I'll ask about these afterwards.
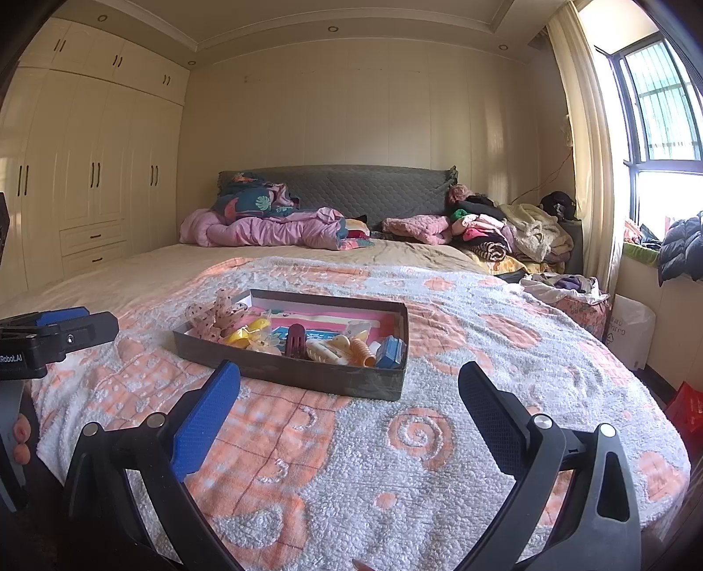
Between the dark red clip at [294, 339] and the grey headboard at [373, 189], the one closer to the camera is the dark red clip.
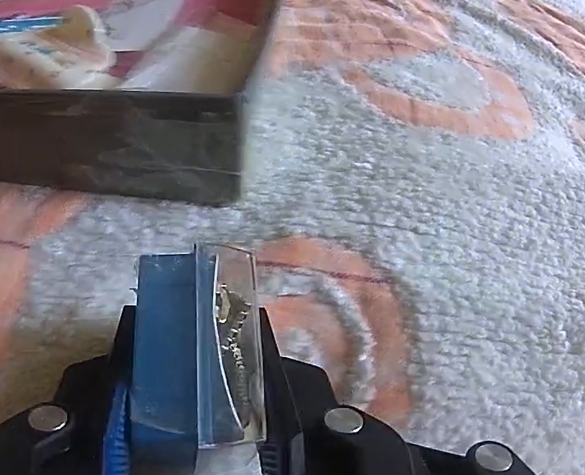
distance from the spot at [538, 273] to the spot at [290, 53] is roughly 0.5 feet
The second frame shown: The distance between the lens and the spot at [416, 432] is 0.4 feet.
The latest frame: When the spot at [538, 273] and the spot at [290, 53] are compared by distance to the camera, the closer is the spot at [538, 273].
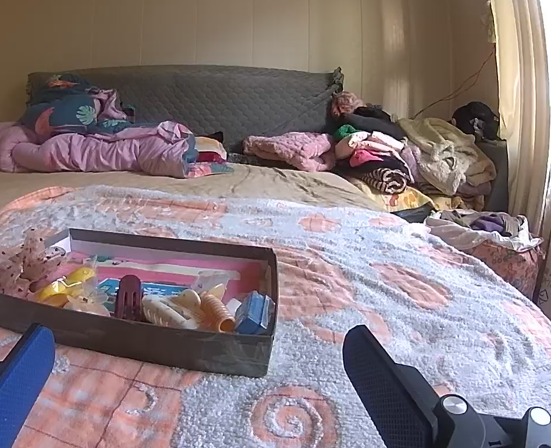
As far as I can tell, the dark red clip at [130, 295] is 1.1 feet from the camera.
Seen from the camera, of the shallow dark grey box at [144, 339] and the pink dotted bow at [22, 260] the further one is the pink dotted bow.
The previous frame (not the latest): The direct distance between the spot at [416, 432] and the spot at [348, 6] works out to 0.8 feet.
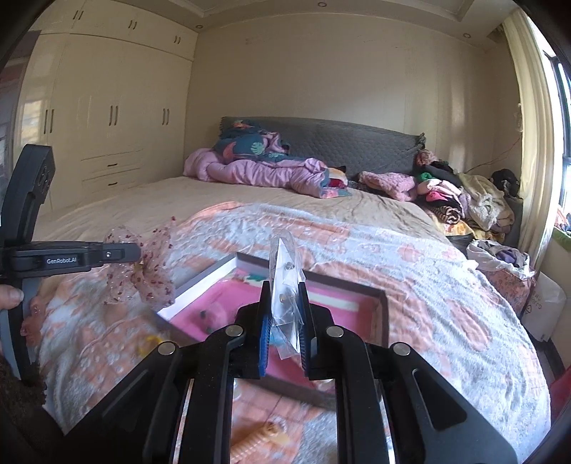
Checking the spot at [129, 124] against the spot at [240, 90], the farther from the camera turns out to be the spot at [240, 90].
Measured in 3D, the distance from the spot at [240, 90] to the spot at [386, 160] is 6.1 feet.
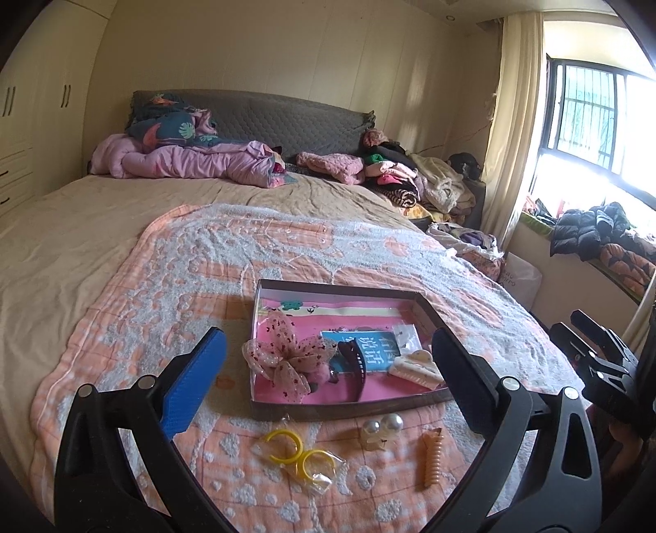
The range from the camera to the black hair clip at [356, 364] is 1.0 feet.
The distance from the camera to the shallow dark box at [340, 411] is 0.7 feet.
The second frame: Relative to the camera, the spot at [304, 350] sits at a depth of 0.4 feet.
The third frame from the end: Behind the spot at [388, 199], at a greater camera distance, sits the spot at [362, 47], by 2.1 feet.
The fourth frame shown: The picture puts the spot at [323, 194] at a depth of 4.1 feet.
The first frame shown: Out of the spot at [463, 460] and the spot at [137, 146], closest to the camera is the spot at [463, 460].
